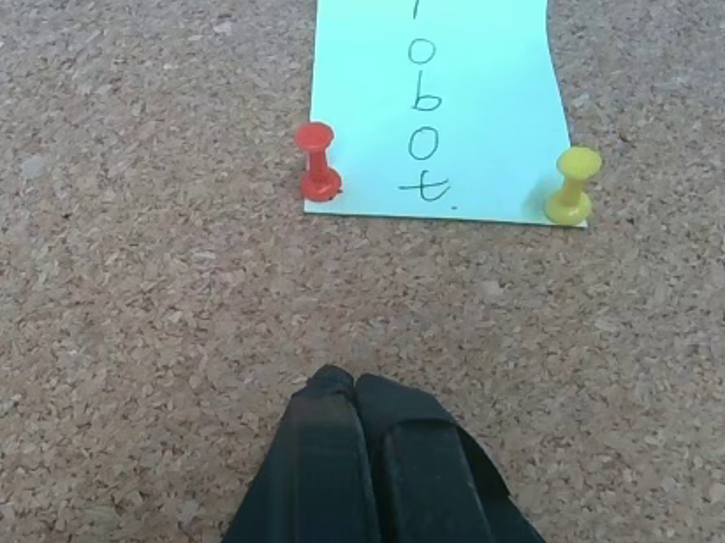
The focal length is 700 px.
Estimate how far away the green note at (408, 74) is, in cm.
14.8
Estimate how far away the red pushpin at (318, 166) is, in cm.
13.1
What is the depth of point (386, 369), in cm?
11.1
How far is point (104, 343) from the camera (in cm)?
11.2
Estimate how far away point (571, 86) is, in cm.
14.5
